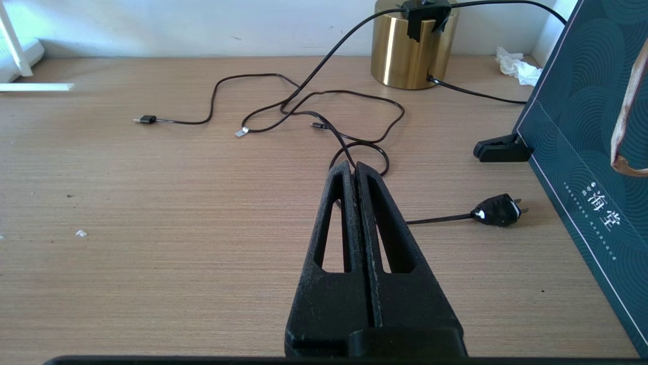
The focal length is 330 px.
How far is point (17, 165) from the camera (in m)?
0.40
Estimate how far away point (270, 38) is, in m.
0.56
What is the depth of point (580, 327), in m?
0.27
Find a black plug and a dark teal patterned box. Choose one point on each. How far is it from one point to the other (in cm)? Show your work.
Black plug: at (498, 212), depth: about 33.1 cm
Dark teal patterned box: at (581, 124), depth: about 31.9 cm
Gap in the image plane: about 11.5 cm
Depth gap = 33.1 - 31.9 = 1.2 cm
Straight-line distance = sqrt(gap in the image plane^2 + depth gap^2) = sqrt(11.5^2 + 1.2^2) = 11.6 cm
